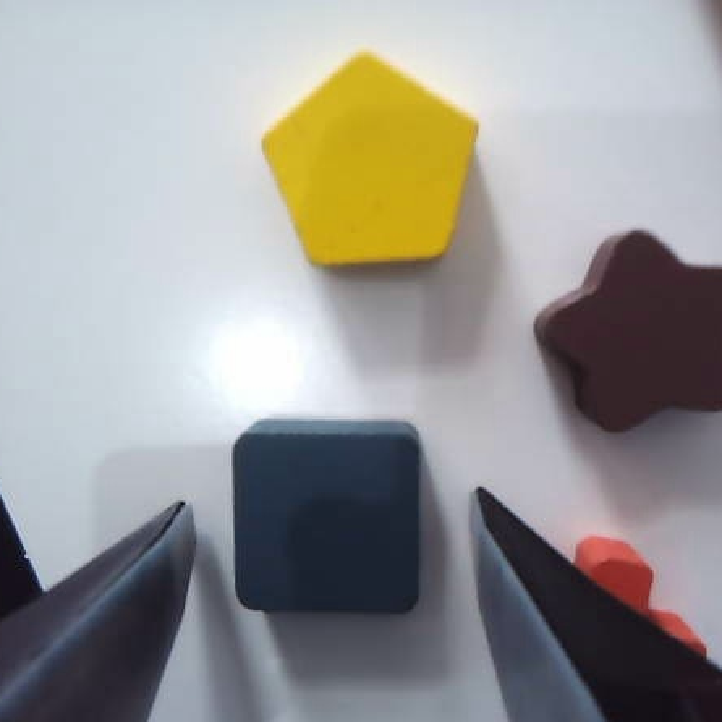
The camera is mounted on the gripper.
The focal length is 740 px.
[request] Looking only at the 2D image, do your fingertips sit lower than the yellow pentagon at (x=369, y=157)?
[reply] yes
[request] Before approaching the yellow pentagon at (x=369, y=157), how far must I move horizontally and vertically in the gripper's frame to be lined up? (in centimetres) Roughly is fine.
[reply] 1 right, 6 up
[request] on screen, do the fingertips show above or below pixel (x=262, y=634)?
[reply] above
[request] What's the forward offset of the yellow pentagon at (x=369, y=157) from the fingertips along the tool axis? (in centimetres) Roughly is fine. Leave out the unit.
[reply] 1
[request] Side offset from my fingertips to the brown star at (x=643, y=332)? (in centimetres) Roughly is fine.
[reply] 5 right
